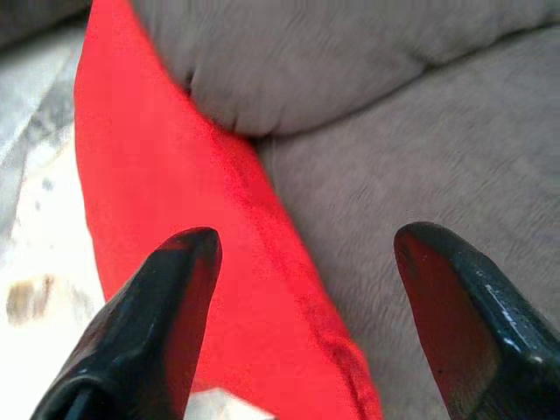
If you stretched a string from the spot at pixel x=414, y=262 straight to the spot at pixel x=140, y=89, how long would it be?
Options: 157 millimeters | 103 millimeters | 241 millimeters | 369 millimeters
241 millimeters
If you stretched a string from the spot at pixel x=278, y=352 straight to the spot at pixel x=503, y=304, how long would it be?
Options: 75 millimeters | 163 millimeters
163 millimeters
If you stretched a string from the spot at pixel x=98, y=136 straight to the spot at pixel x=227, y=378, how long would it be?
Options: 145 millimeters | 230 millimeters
230 millimeters
